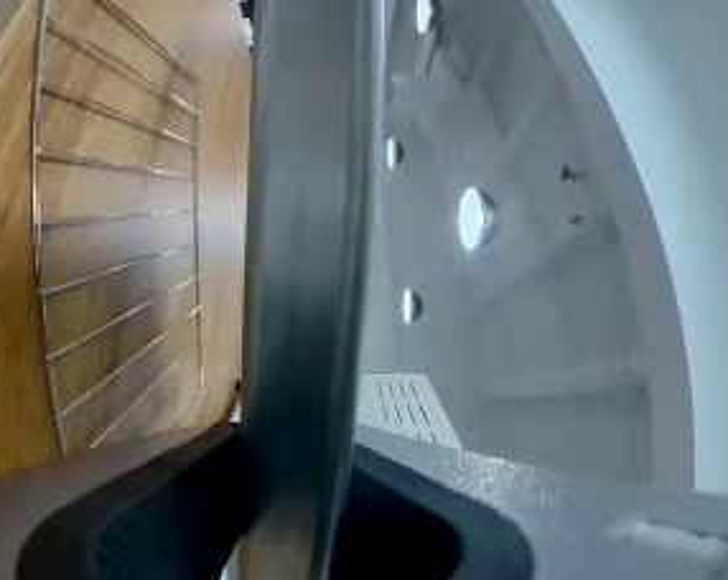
rack visible = Yes
viewer distance to point (579, 212) (cm) = 333
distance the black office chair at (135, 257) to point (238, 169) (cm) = Black office chair not visible
depth reading for point (19, 324) (cm) = 12
